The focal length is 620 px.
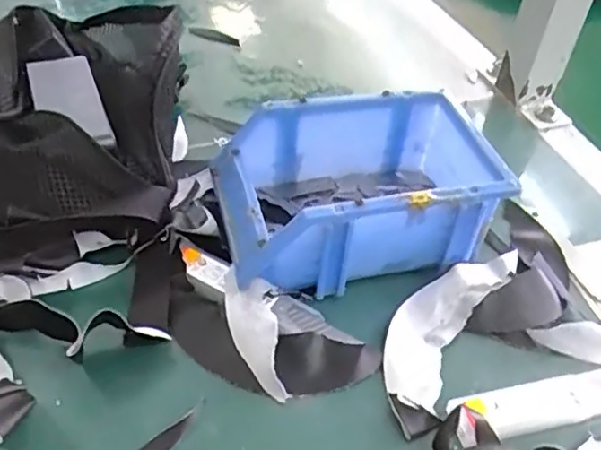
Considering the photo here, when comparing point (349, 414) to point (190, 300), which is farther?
point (190, 300)

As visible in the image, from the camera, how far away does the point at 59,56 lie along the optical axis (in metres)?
0.509

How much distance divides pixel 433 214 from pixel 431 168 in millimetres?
128

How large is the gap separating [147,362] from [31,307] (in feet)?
0.247

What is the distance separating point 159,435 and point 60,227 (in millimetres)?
147

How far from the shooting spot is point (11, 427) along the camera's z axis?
1.071 feet

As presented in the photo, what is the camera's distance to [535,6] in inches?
21.49

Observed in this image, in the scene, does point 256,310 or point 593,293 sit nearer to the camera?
point 256,310

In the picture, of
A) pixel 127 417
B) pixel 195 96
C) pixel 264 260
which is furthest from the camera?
pixel 195 96

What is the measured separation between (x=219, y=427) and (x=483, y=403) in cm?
14.7

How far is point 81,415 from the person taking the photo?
1.121ft

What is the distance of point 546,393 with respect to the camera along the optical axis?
1.167ft

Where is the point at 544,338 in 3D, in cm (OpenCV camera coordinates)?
(15.3, 7.1, 39.0)

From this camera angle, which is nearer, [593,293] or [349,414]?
[349,414]

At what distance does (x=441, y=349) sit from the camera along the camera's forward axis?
0.385m

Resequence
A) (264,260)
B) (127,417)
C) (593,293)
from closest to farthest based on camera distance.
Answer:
(127,417) < (264,260) < (593,293)

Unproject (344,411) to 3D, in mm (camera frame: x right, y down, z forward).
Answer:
(25, 105, 353)

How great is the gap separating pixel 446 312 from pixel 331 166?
151 mm

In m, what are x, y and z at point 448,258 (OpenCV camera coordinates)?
(0.098, 0.022, 0.415)

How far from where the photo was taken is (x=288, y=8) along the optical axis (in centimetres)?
85.5

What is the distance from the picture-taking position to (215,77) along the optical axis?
2.048 feet

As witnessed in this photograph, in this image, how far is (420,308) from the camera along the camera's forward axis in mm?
404
